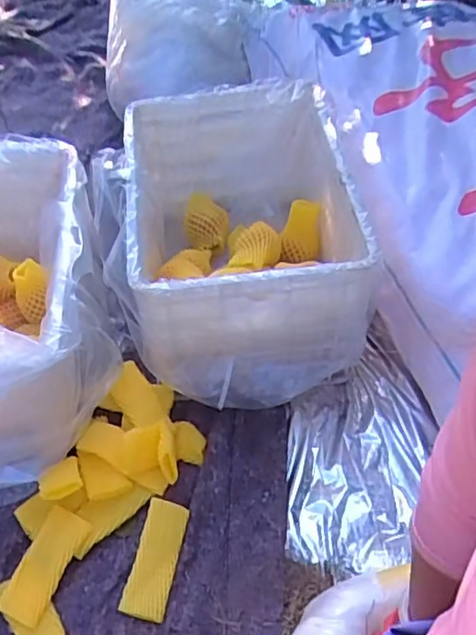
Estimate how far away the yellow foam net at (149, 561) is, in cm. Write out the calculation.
Edges: (169, 501), (139, 619)
Physical size ≈ 16.7 cm
Size in pixels = √((169 - 139)² + (619 - 501)²) = 122 px
Focal length ≈ 610 px
Depth = focal length · physical size / size in pixels = 610 · 16.7 / 122 = 83.5 cm
